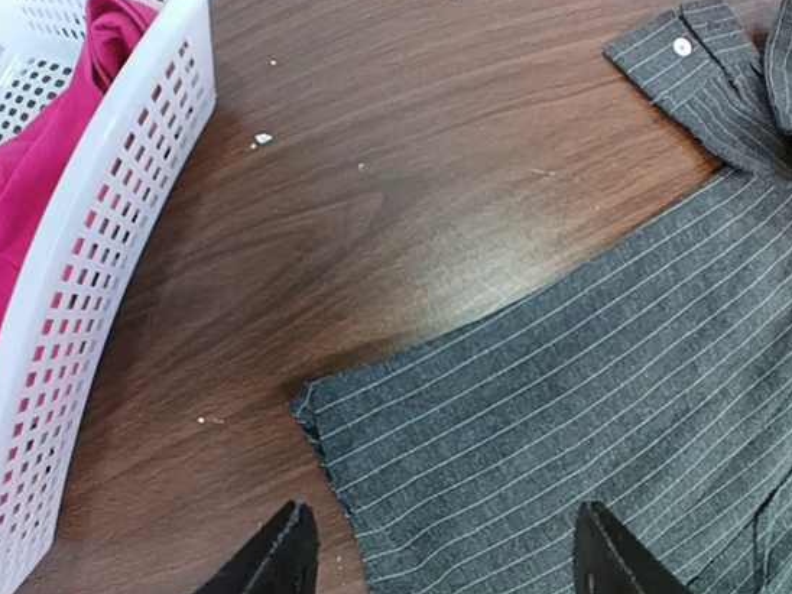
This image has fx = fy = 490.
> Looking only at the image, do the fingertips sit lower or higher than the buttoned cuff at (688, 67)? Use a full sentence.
The fingertips are lower in the image.
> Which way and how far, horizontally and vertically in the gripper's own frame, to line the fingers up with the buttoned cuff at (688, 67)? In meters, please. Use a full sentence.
To center the buttoned cuff at (688, 67) on the tool axis, the gripper moves 0.15 m to the right and 0.10 m up.
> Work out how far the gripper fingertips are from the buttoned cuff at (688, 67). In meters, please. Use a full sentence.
Distance from the claw tips to the buttoned cuff at (688, 67) is estimated at 0.28 m.
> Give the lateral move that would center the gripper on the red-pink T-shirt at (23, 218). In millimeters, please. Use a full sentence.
Taken left-right from the claw, the red-pink T-shirt at (23, 218) is located 211 mm to the left.
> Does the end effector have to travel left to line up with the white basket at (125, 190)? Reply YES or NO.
YES
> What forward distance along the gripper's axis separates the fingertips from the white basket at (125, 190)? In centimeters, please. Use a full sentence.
Along the gripper's pointing direction, the white basket at (125, 190) lies ahead of the fingertips by 10 cm.
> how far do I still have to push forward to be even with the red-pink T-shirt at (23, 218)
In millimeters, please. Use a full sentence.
Counting only the direction the gripper points, the red-pink T-shirt at (23, 218) is ahead of the jaw tips by 112 mm.
